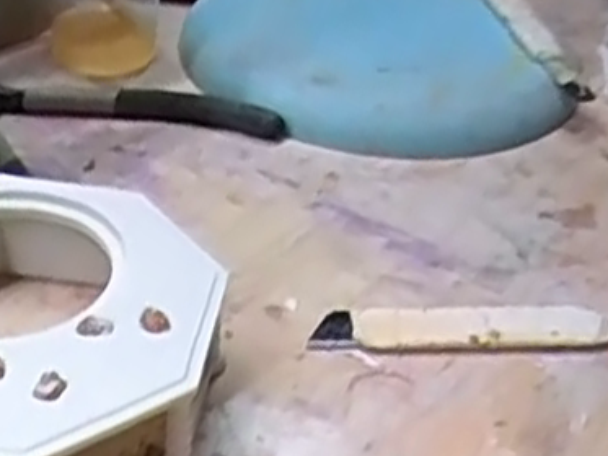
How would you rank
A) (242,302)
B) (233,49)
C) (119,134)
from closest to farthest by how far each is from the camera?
(242,302)
(119,134)
(233,49)

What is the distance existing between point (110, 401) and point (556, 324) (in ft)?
0.52

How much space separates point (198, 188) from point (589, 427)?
0.17 meters

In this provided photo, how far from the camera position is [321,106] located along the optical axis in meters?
0.47

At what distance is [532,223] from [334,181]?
7.8 cm

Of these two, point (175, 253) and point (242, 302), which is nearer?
point (175, 253)

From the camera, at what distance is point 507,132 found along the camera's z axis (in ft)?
1.55

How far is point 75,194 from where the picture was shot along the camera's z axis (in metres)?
0.35

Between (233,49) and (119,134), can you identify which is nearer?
(119,134)

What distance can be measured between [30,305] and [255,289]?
0.241 feet

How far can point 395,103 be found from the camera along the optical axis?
461 millimetres

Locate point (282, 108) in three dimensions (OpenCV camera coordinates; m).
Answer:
(-0.009, -0.050, 0.465)

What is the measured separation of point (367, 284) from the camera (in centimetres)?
38.5

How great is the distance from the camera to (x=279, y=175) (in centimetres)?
43.5

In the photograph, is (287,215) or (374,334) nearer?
(374,334)

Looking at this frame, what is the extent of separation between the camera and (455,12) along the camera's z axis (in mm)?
538

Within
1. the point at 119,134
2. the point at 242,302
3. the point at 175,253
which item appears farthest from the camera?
the point at 119,134

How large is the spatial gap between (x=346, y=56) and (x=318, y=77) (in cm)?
2.0

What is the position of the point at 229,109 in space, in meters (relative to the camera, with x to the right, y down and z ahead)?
(-0.031, -0.049, 0.465)

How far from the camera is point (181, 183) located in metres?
0.43

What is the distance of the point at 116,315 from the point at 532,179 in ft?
0.69

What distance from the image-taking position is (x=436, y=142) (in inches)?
18.36

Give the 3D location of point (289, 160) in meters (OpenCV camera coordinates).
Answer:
(-0.006, -0.027, 0.444)
